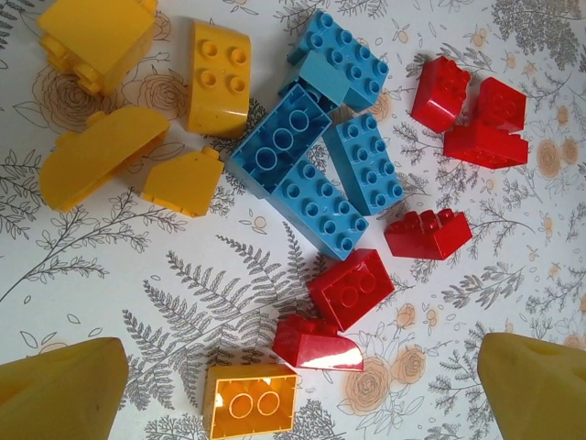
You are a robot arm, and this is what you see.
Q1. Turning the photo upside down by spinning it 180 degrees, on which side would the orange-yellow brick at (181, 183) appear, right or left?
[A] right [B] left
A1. [A] right

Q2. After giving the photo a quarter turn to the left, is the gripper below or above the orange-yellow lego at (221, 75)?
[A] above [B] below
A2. [A] above

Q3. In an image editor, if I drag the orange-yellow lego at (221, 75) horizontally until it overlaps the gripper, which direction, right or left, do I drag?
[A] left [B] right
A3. [B] right

